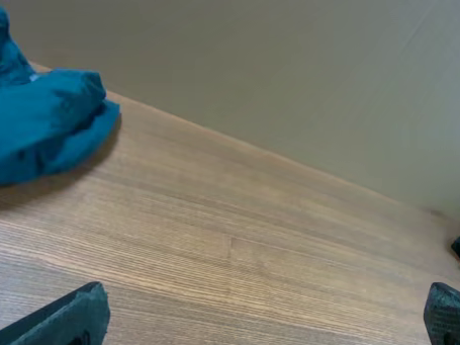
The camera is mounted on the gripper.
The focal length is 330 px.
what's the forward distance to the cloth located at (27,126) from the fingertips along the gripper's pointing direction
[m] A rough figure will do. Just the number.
0.21

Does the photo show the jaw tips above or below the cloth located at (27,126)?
below

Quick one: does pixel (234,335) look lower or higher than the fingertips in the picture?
lower

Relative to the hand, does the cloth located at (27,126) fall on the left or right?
left

